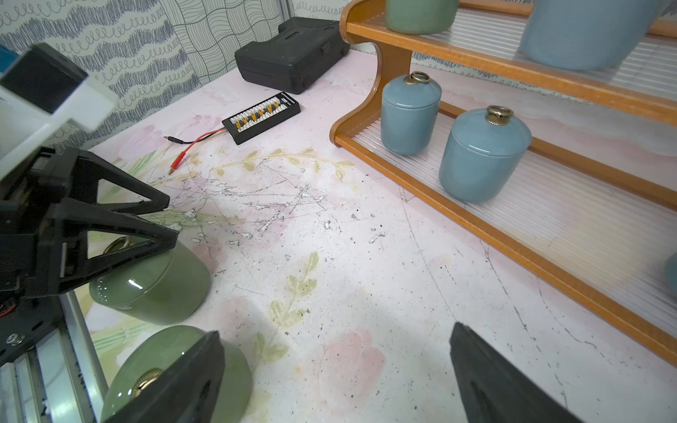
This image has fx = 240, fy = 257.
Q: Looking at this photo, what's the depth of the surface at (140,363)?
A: ~165 mm
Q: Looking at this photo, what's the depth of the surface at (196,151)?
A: ~448 mm
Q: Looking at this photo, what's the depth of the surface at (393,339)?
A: ~231 mm
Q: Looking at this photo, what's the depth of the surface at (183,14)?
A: ~555 mm
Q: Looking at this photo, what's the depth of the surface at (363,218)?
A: ~317 mm
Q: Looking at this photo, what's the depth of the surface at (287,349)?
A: ~236 mm
